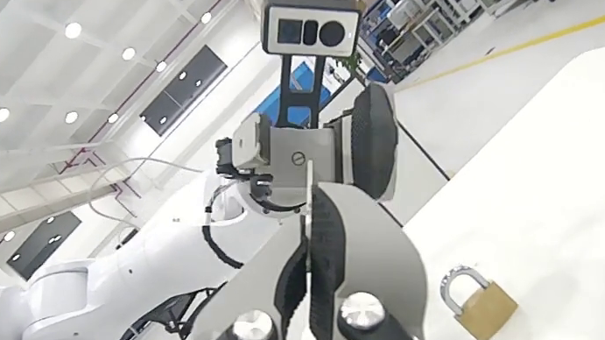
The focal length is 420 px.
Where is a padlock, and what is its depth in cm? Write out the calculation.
Position in the image: (482, 305)
Edge pixels: (455, 319), (493, 281)
Size in the image = √((493 - 455)² + (319 - 281)²) = 54 px
Physical size ≈ 4.3 cm
Distance = focal length · physical size / size in the image = 420 · 4.3 / 54 = 33.4 cm
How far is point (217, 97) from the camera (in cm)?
580.0
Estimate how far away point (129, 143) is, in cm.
603.6
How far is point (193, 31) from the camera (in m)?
5.90
